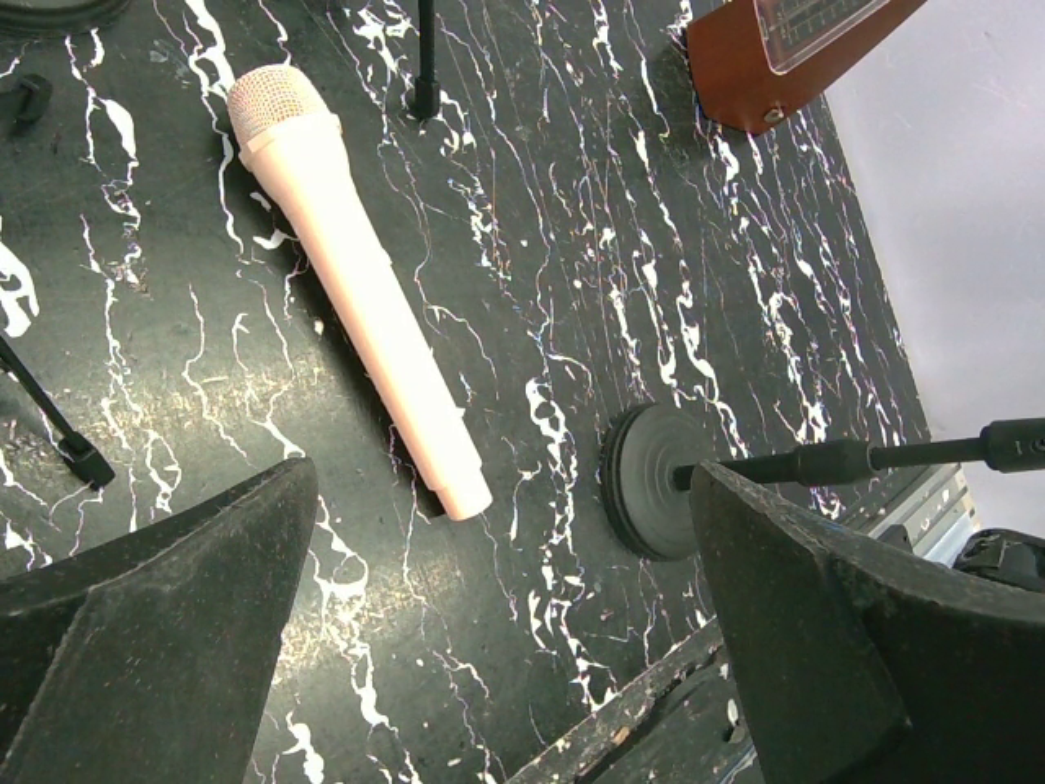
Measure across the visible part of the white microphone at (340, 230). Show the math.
Actual span ≈ 22.8 cm
Endpoints: (250, 72), (489, 490)
Span in the image = √((489 − 250)² + (490 − 72)²) = 482 px
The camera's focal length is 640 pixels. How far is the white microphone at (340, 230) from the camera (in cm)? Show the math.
Depth = focal length × actual span ÷ span in the image = 640 × 22.8 ÷ 482 = 30.3 cm
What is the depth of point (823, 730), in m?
0.088
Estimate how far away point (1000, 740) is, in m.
0.060
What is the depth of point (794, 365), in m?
0.592
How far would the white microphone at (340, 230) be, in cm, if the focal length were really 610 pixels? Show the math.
Depth = focal length × actual span ÷ span in the image = 610 × 22.8 ÷ 482 = 28.9 cm
